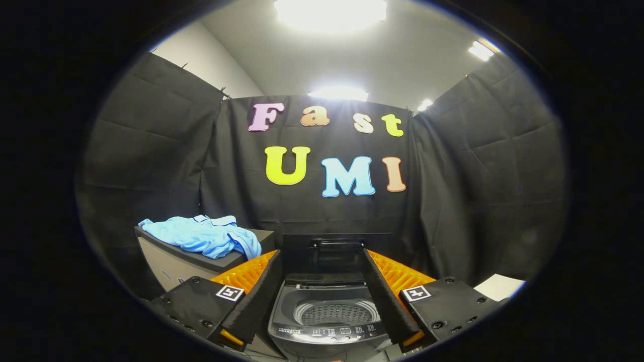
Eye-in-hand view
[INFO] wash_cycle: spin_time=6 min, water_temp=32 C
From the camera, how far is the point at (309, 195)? approximately 107.7 cm
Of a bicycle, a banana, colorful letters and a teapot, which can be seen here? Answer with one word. Letters
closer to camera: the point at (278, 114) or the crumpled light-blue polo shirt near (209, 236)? the crumpled light-blue polo shirt near (209, 236)
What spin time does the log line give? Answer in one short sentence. The spin time is 6 min.
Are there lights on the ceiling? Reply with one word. Yes
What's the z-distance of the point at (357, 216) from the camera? approximately 106.2 cm
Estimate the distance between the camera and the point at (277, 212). approximately 103.9 cm
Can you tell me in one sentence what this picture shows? A wide-angle view past two gripper fingers shows a small top-loading washing machine, a crumpled blue cloth on a cabinet, and black curtains with colorful letters on them.
